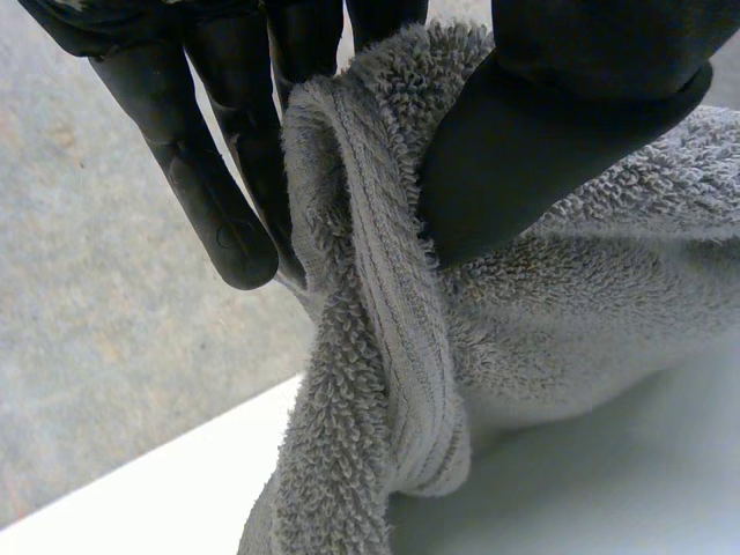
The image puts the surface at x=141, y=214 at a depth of 59cm.
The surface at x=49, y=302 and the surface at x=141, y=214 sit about 15cm from each other.
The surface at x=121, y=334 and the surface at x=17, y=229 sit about 17cm from each other.
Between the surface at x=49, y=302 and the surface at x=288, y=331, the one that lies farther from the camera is the surface at x=288, y=331.
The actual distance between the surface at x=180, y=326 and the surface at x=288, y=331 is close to 15cm.
